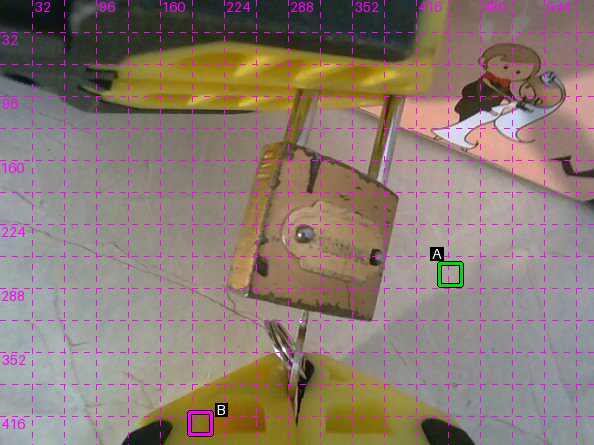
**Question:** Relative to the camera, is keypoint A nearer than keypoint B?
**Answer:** no

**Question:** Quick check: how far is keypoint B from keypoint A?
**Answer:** 8.3cm

